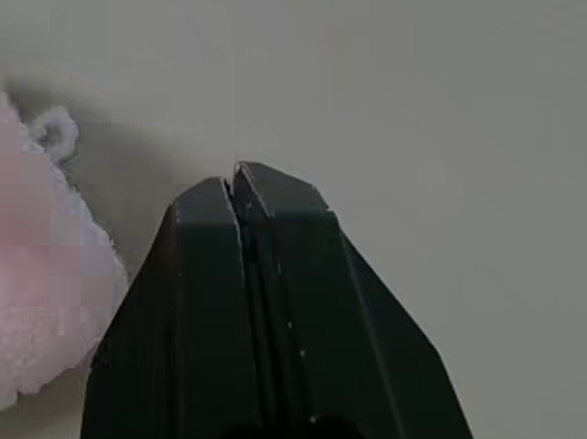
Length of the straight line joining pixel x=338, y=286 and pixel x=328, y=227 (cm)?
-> 0.8 centimetres
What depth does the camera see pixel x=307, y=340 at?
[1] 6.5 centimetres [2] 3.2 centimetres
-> 1
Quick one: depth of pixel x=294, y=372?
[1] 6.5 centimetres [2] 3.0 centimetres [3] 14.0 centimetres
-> 1
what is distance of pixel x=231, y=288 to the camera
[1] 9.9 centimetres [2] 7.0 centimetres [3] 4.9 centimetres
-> 2
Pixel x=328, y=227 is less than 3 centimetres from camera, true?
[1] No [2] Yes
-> 1
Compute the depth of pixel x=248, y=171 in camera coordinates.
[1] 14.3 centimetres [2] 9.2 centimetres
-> 2
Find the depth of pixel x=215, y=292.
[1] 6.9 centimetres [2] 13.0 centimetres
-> 1
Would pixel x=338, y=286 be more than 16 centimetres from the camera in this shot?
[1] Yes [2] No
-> 2
